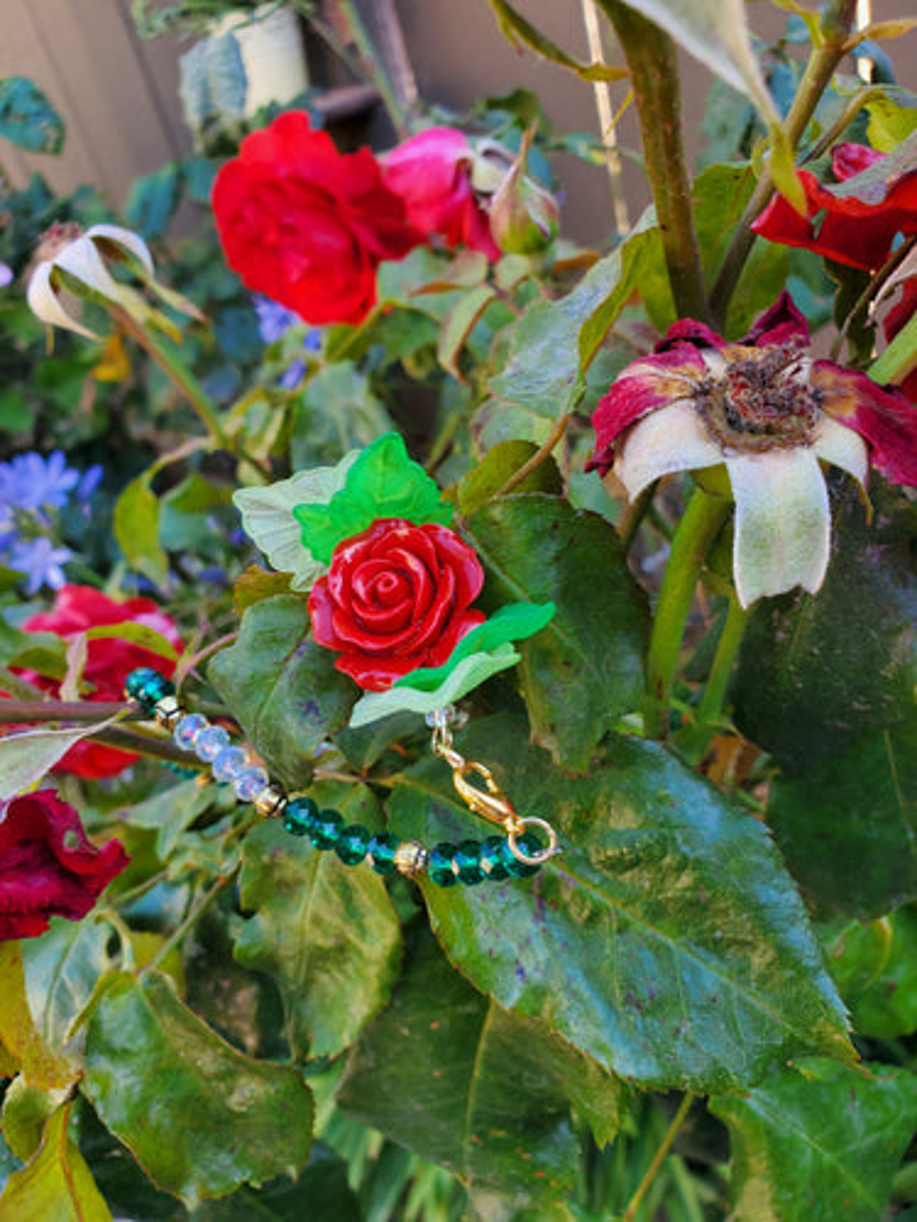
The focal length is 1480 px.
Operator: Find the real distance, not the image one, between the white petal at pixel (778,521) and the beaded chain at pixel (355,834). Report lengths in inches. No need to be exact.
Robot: 4
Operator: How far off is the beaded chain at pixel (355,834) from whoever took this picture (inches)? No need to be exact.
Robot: 10
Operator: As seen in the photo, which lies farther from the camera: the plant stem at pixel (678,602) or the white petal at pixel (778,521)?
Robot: plant stem
